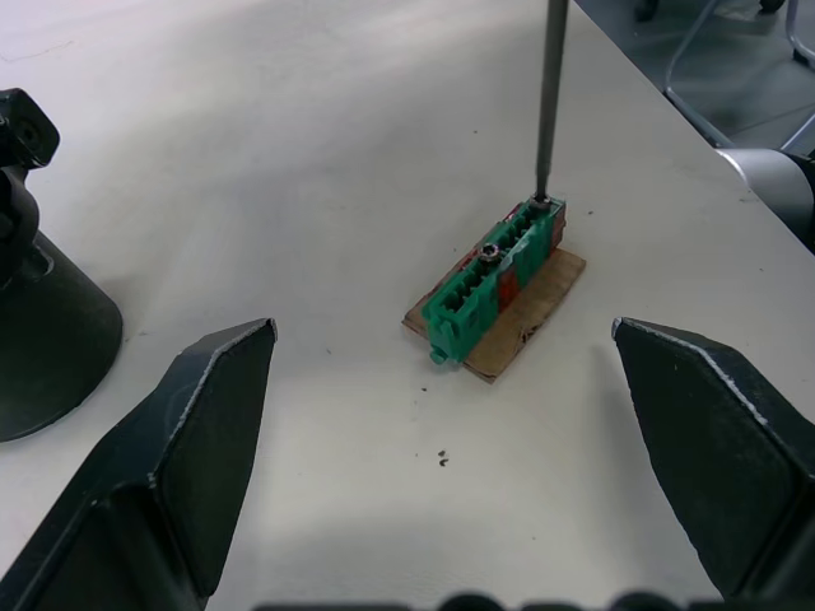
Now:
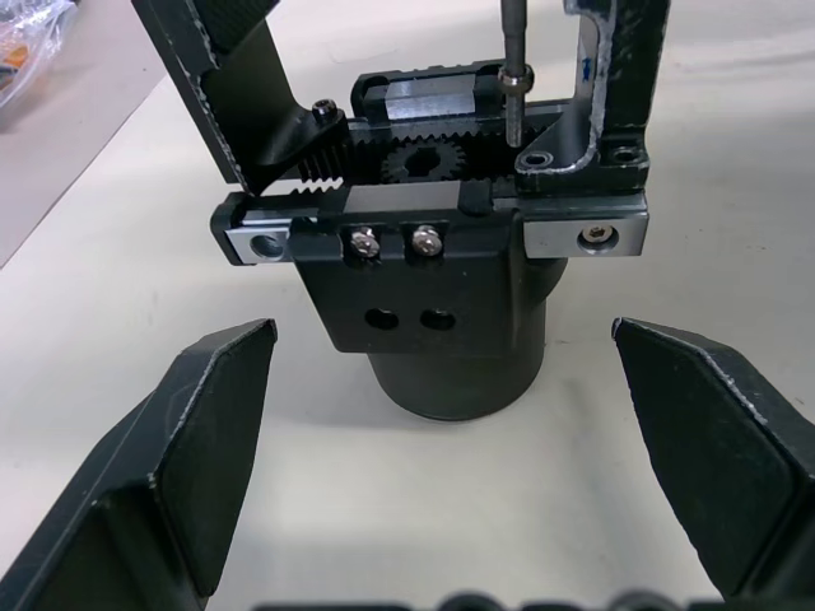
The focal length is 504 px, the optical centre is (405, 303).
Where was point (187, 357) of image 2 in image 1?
on the gripper
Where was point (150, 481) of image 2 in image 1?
on the gripper
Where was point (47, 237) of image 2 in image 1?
out of view
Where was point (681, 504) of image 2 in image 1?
on the gripper
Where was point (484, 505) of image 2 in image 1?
hidden
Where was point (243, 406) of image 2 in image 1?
on the gripper
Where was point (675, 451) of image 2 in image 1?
on the gripper
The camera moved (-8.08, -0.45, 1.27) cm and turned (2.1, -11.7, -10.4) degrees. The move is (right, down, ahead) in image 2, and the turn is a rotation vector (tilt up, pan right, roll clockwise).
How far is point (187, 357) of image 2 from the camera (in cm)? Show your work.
Match in image 1: it moves with the camera, so can't triangulate
Estimated depth ≈ 7.7 cm
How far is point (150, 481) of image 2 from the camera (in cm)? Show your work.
Match in image 1: it moves with the camera, so can't triangulate
Estimated depth ≈ 5.7 cm
